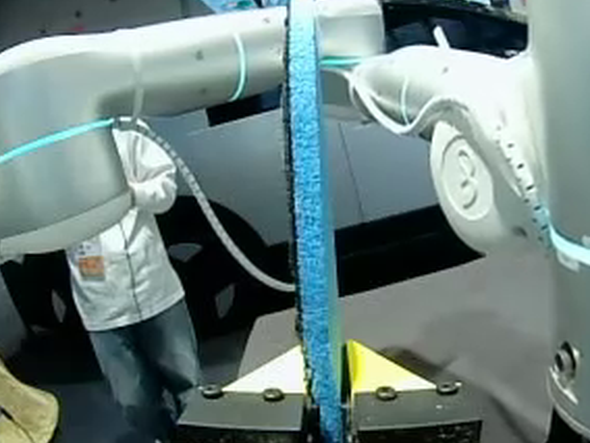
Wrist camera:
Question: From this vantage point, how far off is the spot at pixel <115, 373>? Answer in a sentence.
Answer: As far as I can tell, the spot at pixel <115, 373> is 1.38 metres from the camera.

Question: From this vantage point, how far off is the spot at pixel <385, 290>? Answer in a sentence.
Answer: As far as I can tell, the spot at pixel <385, 290> is 0.99 metres from the camera.

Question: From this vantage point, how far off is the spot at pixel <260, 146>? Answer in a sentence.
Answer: As far as I can tell, the spot at pixel <260, 146> is 2.62 metres from the camera.

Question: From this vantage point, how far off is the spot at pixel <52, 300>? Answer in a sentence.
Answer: As far as I can tell, the spot at pixel <52, 300> is 3.21 metres from the camera.

